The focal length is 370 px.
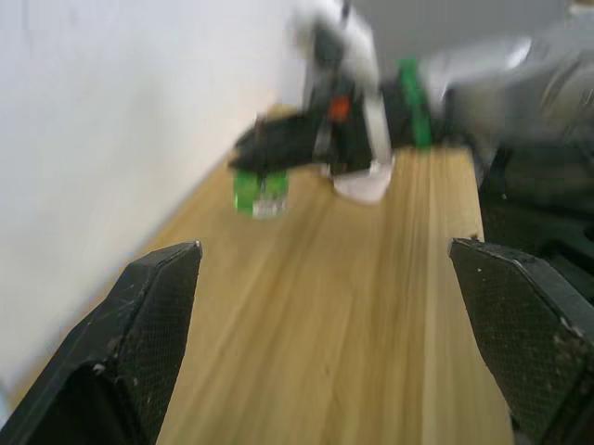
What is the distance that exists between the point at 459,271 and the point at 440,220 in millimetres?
329

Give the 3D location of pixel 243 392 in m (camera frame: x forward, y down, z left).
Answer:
(0.235, 0.111, 0.034)

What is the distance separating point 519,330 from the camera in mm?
72

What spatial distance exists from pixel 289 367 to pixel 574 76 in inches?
9.82

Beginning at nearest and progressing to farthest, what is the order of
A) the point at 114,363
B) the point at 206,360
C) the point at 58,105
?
the point at 114,363
the point at 58,105
the point at 206,360

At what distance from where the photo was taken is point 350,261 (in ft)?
1.113

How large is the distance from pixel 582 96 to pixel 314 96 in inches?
6.10

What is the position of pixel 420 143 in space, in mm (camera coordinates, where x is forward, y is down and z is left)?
(248, -53, -84)

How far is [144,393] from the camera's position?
0.065m

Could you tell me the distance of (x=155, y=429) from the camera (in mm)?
69

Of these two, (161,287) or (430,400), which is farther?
(430,400)

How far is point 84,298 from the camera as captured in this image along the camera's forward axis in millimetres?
243

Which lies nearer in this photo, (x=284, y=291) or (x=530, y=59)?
(x=530, y=59)

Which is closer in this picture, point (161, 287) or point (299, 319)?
point (161, 287)

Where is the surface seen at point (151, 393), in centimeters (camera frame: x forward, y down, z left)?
(6.8, 3.2, 2.7)

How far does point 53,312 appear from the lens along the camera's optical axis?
221mm

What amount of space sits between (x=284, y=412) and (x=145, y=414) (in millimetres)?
185

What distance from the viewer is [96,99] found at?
21.7cm

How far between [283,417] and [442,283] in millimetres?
186

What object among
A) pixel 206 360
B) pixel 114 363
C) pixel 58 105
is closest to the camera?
pixel 114 363

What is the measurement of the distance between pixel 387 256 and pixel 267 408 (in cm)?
18.2

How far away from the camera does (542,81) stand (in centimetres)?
21.3

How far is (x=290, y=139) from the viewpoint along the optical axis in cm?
24.4
